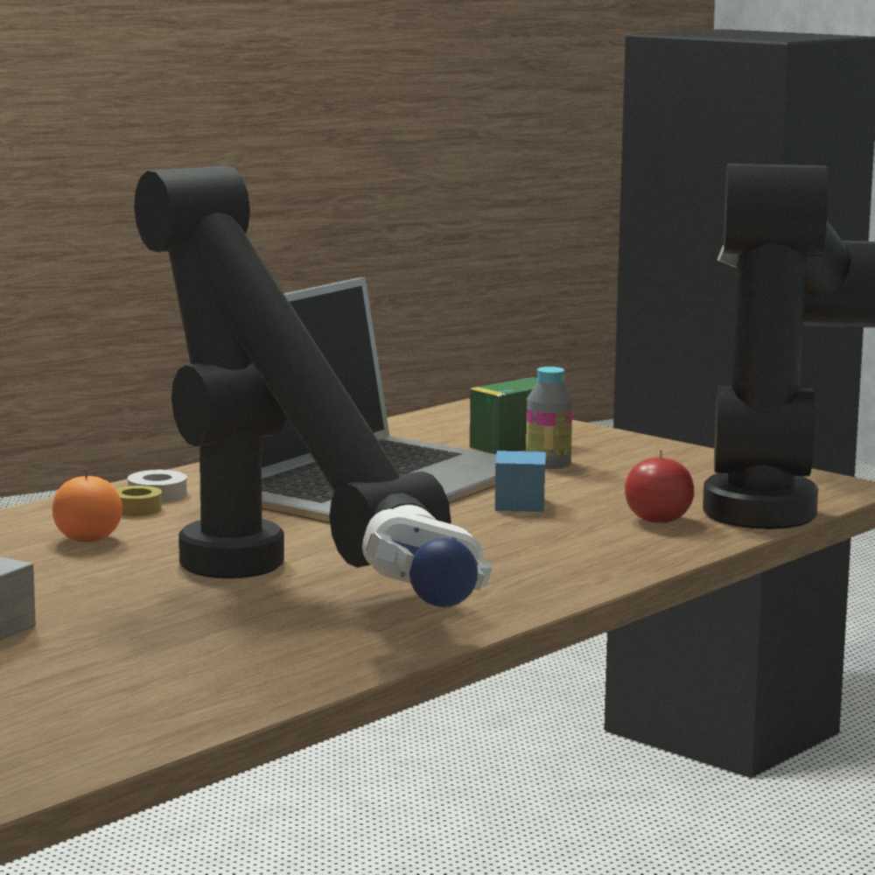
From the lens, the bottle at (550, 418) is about 2.4 m away.
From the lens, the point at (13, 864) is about 3.2 m away.
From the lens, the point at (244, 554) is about 2.0 m away.
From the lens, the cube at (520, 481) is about 2.2 m away.
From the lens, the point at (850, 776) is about 3.6 m away.
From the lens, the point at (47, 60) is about 5.1 m away.
